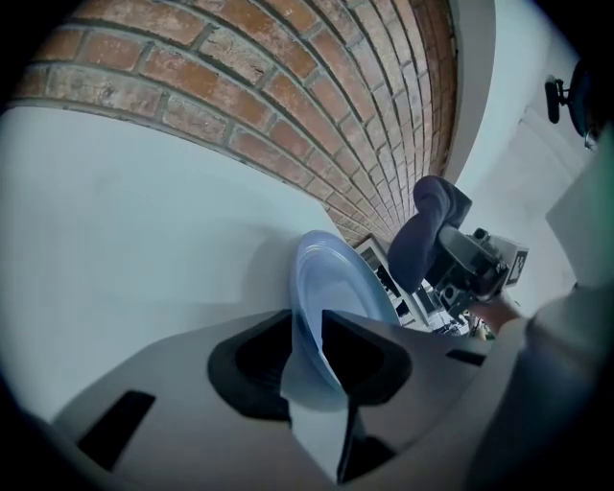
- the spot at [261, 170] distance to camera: 29.8 cm
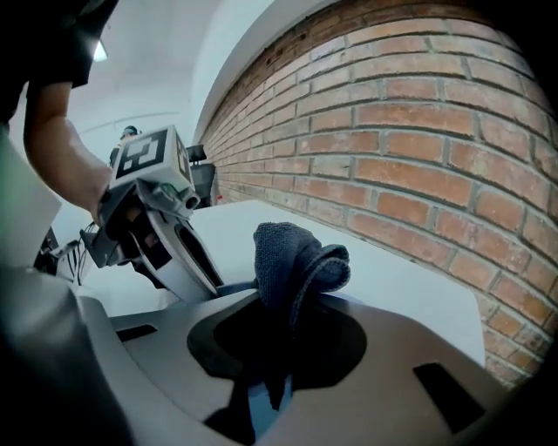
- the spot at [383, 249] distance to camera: 24.0 cm
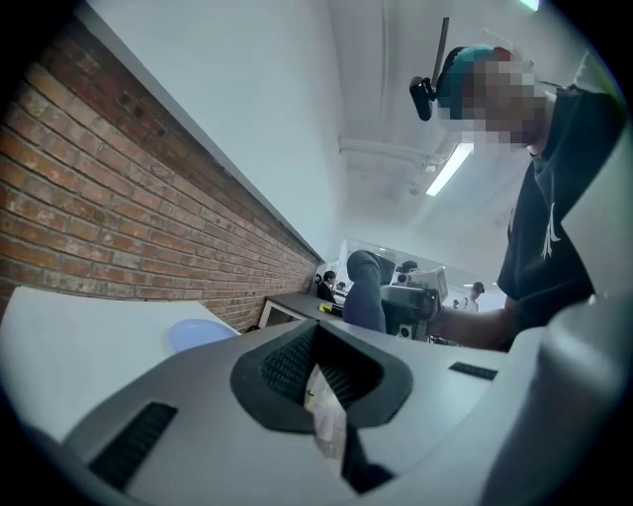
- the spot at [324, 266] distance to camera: 316.0 cm
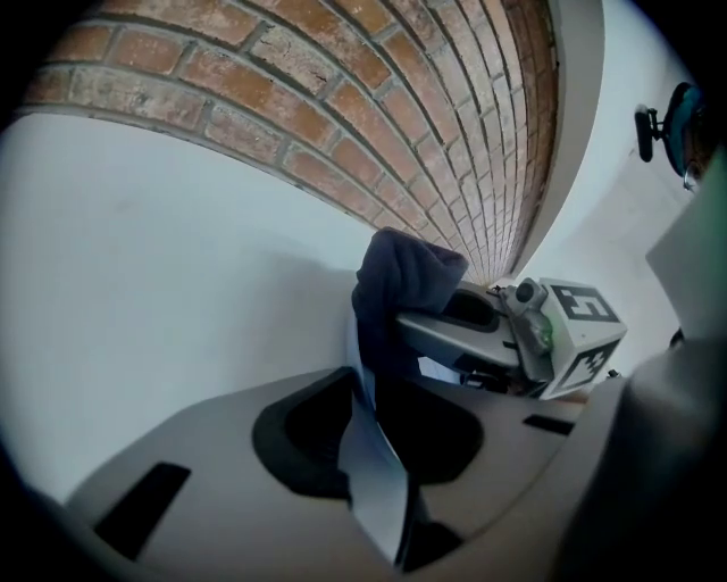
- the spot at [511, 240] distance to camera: 94.2 cm
